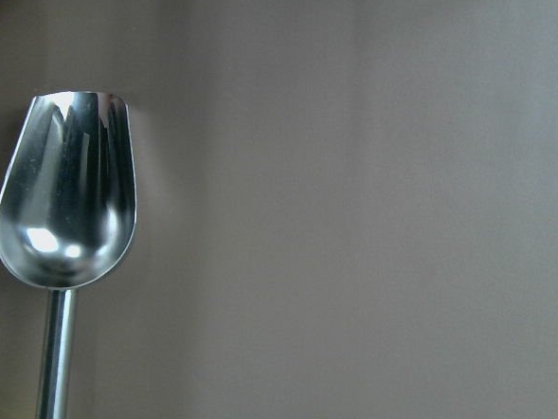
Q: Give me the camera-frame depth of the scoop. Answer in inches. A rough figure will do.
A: 13 inches.
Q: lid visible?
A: No.
